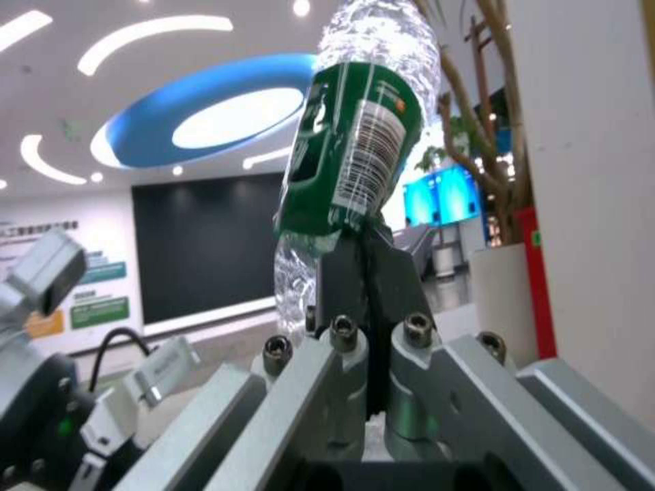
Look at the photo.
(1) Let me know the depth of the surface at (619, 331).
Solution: 78.5 cm.
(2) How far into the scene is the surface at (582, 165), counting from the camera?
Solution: 81.7 cm.
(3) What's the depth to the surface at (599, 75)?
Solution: 75.7 cm.
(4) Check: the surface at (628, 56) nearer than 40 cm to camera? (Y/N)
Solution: N.
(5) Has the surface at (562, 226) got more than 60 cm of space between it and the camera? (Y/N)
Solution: Y.
